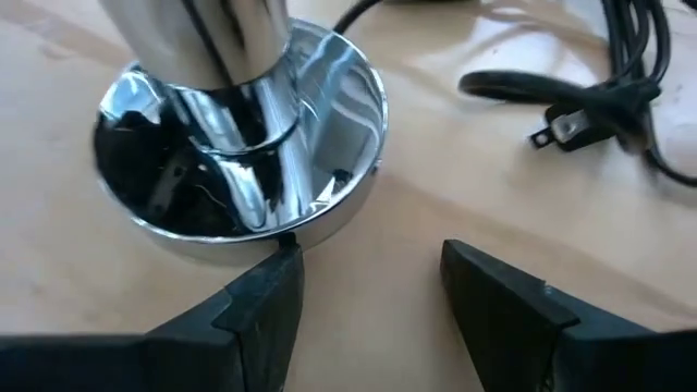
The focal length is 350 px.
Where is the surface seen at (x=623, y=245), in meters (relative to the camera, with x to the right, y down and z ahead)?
(0.091, 0.016, 0.115)

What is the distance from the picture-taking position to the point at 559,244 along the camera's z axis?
0.377ft

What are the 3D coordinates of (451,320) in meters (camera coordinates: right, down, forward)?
(0.031, 0.037, 0.104)

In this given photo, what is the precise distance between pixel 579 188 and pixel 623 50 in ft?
0.259

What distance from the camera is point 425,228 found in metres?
0.118

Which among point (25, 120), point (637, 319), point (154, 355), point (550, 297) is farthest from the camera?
point (25, 120)

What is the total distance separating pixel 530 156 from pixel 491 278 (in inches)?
3.00

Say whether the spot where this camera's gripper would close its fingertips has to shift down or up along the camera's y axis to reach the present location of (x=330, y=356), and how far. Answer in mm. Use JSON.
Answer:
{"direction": "down", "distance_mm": 27}

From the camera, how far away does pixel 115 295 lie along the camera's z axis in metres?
0.107

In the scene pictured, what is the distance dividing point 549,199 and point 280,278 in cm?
9.9

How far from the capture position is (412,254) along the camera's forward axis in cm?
11.3

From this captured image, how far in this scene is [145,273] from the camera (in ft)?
0.362

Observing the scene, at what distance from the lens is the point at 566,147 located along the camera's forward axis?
0.129 m

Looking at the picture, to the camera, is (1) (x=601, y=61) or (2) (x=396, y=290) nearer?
(2) (x=396, y=290)

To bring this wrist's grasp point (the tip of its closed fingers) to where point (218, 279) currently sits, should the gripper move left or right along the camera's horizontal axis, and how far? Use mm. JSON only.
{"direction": "left", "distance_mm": 51}

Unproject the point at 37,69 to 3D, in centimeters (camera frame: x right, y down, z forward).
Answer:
(-13.5, -5.5, 15.2)

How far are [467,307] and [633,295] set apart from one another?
0.062 meters

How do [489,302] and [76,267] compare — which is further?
[76,267]

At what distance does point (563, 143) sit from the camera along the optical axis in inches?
5.02

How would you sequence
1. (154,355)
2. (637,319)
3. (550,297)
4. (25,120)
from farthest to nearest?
(25,120)
(637,319)
(550,297)
(154,355)

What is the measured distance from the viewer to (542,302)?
6.4cm

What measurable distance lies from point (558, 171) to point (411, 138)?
55 millimetres

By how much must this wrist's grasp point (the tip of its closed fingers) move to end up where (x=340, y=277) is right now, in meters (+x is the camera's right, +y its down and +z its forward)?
(-0.013, 0.007, 0.001)

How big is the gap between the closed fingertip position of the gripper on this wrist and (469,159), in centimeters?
5.2

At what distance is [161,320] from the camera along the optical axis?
4.05 inches

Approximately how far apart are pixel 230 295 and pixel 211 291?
0.143 ft

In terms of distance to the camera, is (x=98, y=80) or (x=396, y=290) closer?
(x=396, y=290)
